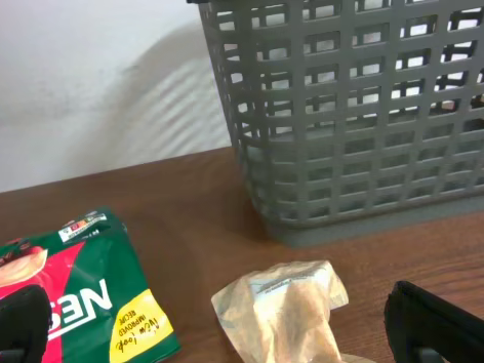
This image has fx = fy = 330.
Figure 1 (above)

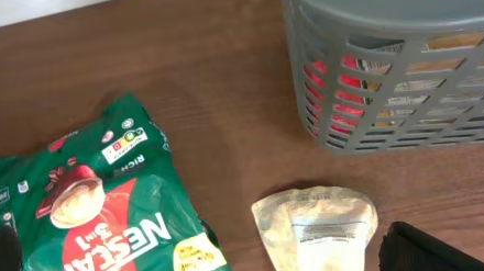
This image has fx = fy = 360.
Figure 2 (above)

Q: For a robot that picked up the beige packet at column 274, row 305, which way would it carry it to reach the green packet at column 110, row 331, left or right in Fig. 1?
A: Left
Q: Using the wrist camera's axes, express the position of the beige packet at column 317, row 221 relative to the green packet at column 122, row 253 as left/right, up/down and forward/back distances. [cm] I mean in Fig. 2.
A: 18.1 cm to the right, 3.4 cm up and 0.8 cm back
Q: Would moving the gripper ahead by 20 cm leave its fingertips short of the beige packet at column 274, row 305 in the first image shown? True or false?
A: False
